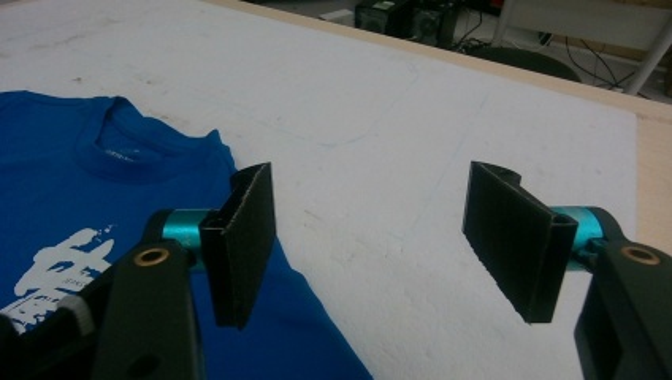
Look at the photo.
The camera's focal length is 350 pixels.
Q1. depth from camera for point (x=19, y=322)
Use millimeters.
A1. 171

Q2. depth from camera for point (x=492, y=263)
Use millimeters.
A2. 92

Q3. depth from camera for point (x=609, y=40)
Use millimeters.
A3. 1387

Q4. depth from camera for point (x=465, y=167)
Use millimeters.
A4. 258

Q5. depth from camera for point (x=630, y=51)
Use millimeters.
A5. 1780

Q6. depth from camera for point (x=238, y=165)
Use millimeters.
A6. 258

